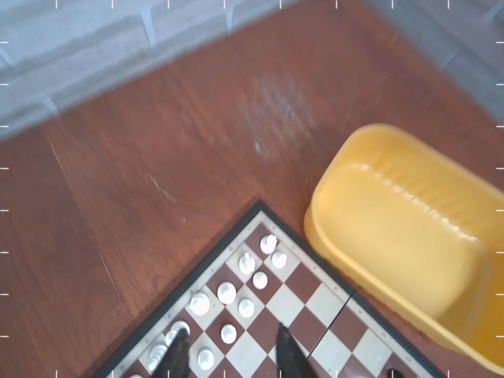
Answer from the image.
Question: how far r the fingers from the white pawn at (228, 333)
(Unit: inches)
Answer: The Euclidean distance from the gripper fingertips to the white pawn at (228, 333) is 6.7 in.

